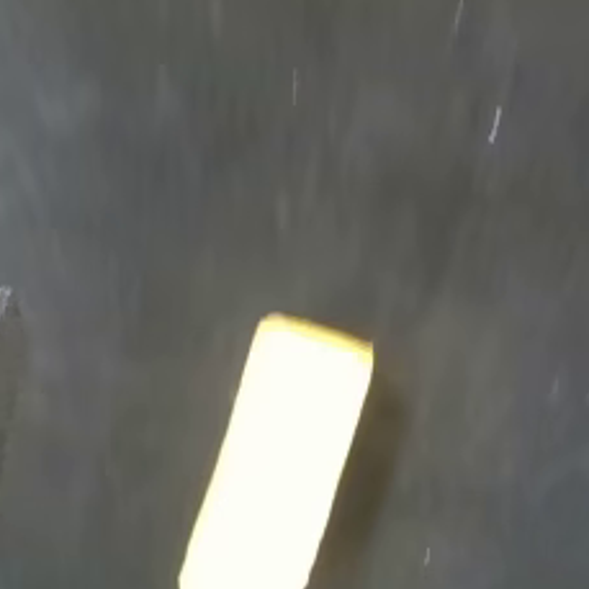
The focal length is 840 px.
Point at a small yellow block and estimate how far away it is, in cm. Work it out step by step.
Location: (261, 520)
Endpoints: (219, 457), (332, 492)
Span in pixels = sqrt((332 - 219)^2 + (492 - 457)^2) = 118 px
Physical span: about 2.6 cm
Depth = focal length * physical span / span in pixels = 840 * 2.6 / 118 = 18.5 cm
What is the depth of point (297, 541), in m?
0.18
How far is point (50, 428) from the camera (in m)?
0.22
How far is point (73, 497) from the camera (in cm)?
22.6
